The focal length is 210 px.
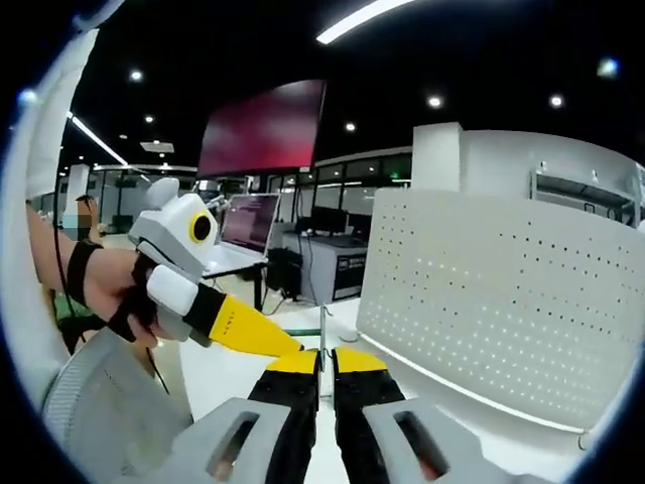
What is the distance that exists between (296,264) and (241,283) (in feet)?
2.893

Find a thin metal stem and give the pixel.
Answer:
(323,338)

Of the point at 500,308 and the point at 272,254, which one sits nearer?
the point at 500,308

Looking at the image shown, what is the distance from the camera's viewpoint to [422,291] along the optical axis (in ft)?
1.264

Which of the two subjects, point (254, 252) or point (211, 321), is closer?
point (211, 321)

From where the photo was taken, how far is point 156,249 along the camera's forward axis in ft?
0.405

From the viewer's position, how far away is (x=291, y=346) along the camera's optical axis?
10.3cm

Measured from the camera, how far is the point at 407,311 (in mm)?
412

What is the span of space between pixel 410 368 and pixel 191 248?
1.494 feet

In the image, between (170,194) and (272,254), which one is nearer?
(170,194)

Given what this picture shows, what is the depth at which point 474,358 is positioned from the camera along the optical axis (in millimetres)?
281

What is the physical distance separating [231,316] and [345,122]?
404.6cm

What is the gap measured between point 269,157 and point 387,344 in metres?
0.642

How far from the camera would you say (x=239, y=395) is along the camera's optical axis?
266 mm

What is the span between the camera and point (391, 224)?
44.8cm

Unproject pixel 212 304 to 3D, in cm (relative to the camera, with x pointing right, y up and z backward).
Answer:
(-6.0, -2.9, -9.8)

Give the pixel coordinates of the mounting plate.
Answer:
(505, 292)

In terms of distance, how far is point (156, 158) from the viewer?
4249mm

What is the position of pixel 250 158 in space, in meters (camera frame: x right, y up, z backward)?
(-0.262, 0.316, -0.665)
